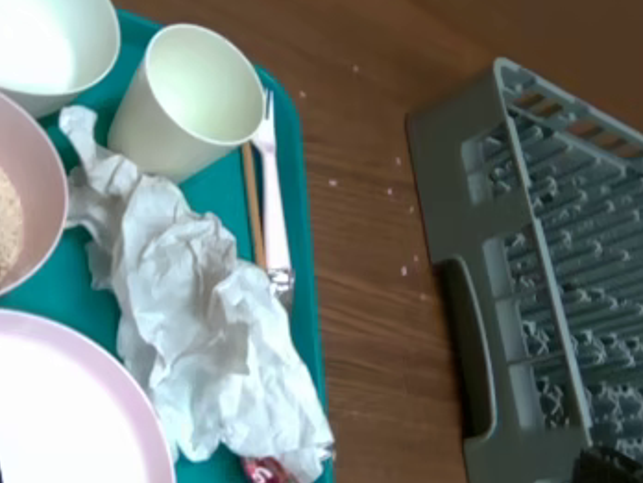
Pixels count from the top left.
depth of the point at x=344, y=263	48.0 centimetres
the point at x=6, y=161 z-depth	29.9 centimetres
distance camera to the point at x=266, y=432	32.3 centimetres
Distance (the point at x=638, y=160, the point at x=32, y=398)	72.4 centimetres
